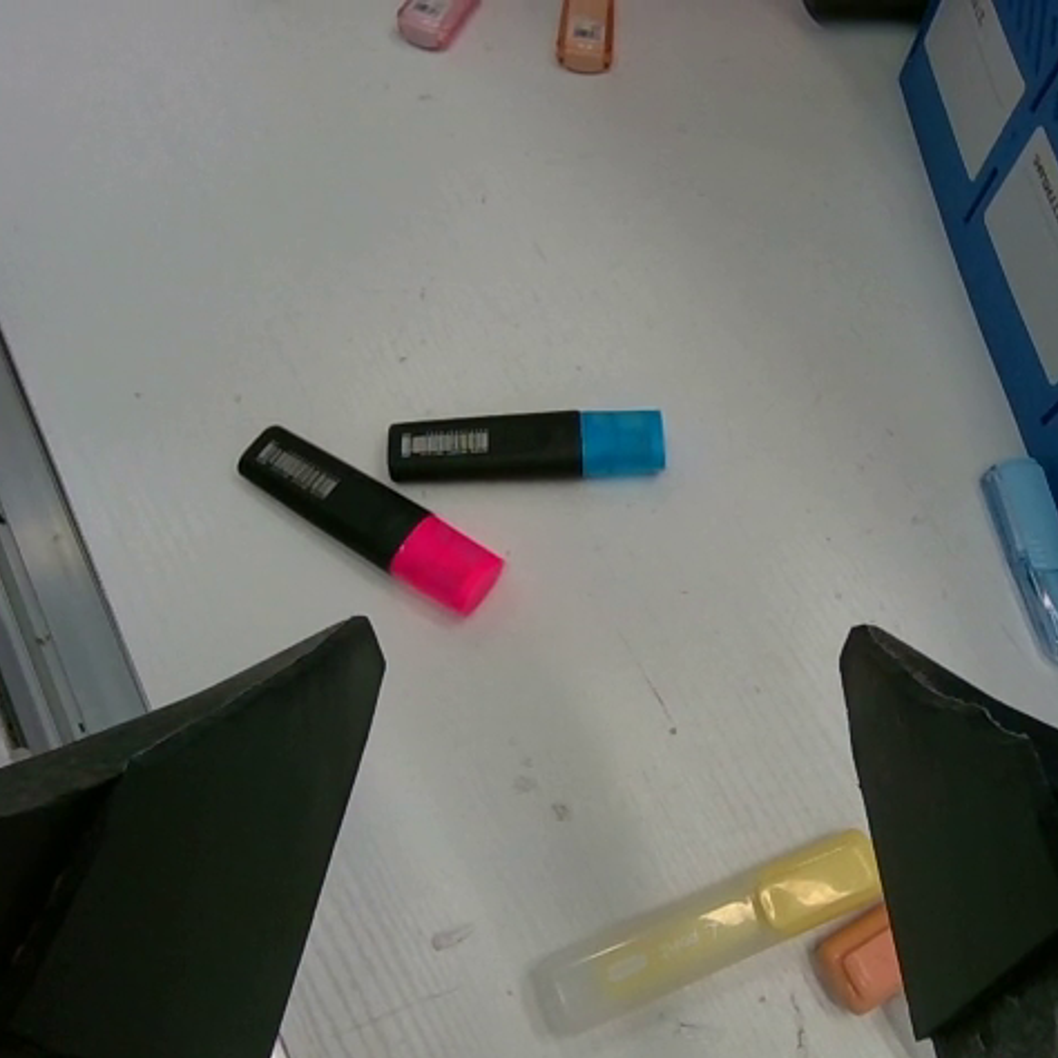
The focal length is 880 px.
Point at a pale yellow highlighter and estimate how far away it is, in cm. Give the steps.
Position in the image: (713, 925)
Edge pixels: (691, 895), (721, 967)
Apparent size = √((721 − 691)² + (967 − 895)²) = 78 px
Actual size ≈ 2.4 cm
Depth = focal length × actual size / apparent size = 880 × 2.4 / 78 = 27.1 cm
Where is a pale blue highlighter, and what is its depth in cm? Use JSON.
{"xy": [1041, 561], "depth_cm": 33.8}
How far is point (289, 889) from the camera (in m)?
0.114
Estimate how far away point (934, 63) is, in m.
0.402
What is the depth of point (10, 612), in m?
0.312
